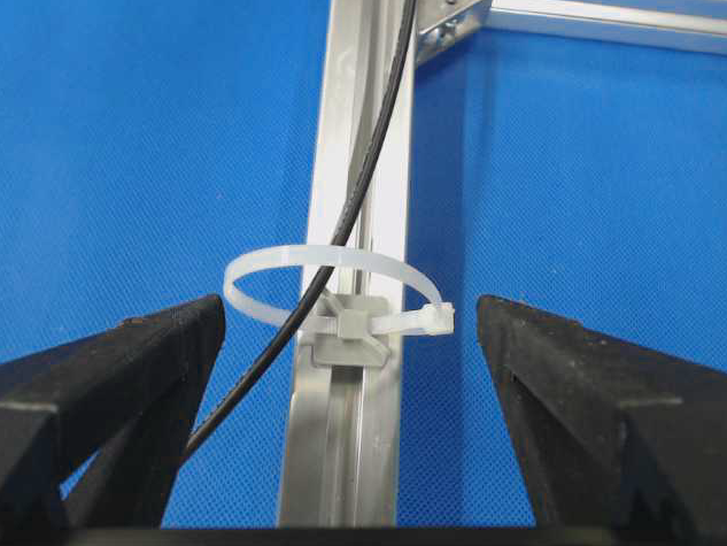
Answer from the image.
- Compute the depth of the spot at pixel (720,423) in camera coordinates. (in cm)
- About 8.8 centimetres from the camera.
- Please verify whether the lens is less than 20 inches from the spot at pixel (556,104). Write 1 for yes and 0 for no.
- 1
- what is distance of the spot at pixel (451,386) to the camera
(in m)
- About 0.229 metres from the camera.
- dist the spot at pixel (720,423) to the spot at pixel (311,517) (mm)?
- Just about 119 millimetres.
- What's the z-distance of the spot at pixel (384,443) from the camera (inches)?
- Somewhere near 7.6 inches.
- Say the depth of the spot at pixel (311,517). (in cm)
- 18.4 centimetres from the camera.
